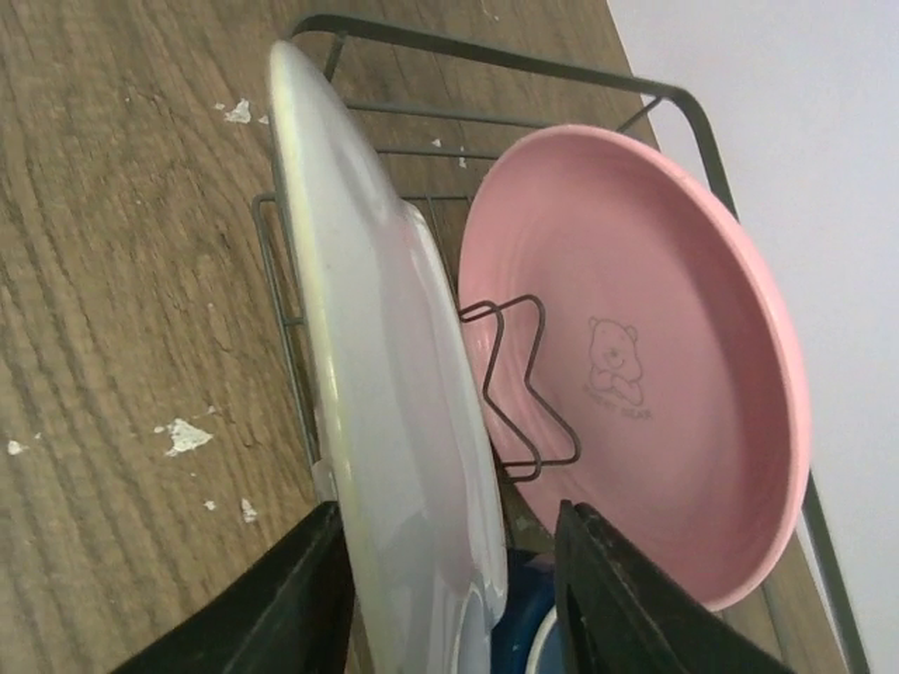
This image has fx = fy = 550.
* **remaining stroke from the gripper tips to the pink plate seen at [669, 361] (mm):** 111
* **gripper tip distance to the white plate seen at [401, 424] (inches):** 0.9
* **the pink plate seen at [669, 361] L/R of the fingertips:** right
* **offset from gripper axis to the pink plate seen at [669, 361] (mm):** right 80 and down 24
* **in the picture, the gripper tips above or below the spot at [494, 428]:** below
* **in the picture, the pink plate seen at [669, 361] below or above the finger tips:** above
